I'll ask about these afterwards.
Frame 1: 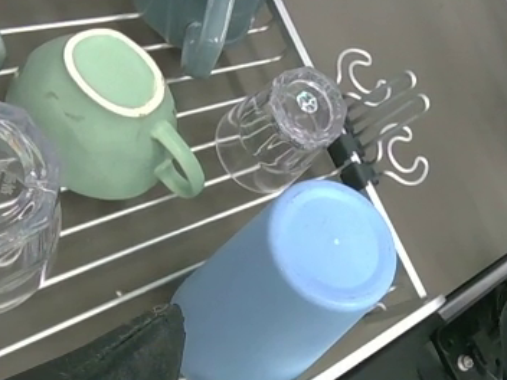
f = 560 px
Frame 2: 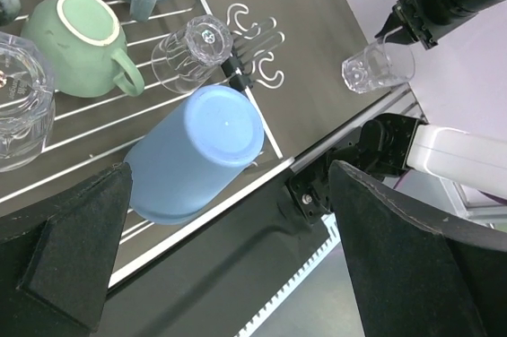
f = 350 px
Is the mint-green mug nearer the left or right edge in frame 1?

left

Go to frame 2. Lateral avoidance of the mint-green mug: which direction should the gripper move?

right

